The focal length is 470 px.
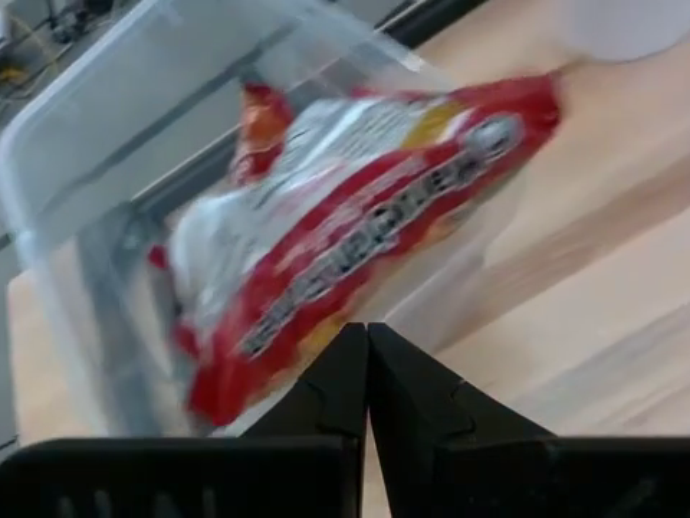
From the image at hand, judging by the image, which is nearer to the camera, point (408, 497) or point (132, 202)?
point (408, 497)

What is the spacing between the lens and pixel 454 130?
170 millimetres

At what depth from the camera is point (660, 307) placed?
0.971 feet

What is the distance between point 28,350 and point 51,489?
378 millimetres

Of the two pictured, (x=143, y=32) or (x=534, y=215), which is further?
(x=534, y=215)

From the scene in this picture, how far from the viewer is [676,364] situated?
0.283 meters

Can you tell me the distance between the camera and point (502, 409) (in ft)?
0.218

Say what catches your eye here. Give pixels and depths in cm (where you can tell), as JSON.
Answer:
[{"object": "red-and-white packet", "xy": [344, 236], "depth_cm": 17.5}, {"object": "clear bin", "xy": [85, 171]}]

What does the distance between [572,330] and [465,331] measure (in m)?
0.066

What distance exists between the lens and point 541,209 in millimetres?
333

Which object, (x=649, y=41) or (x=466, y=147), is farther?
(x=649, y=41)

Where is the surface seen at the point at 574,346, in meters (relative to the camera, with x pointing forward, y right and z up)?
(0.297, 0.143, -0.055)

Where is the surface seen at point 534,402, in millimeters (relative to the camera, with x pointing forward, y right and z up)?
(290, 116, -88)

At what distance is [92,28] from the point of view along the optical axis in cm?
191.7

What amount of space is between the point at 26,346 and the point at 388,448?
0.361 metres

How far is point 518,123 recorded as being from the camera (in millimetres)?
164

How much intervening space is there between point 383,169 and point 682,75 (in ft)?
0.996

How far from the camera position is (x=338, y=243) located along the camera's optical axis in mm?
175
